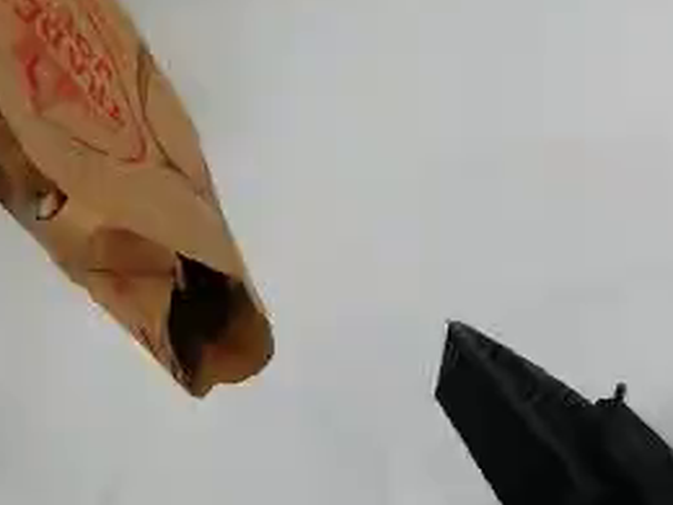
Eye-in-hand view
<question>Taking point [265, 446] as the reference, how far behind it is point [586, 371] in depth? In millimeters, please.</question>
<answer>152 millimetres</answer>
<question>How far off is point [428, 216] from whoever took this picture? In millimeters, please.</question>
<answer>691 millimetres</answer>
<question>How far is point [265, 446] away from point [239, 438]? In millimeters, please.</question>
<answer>34 millimetres</answer>
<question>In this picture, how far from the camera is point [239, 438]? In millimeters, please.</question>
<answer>692 millimetres</answer>
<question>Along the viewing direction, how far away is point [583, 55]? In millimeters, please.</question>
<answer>698 millimetres</answer>
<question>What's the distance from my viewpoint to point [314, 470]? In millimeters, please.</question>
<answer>746 millimetres</answer>
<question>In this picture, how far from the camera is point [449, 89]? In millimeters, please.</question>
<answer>650 millimetres</answer>
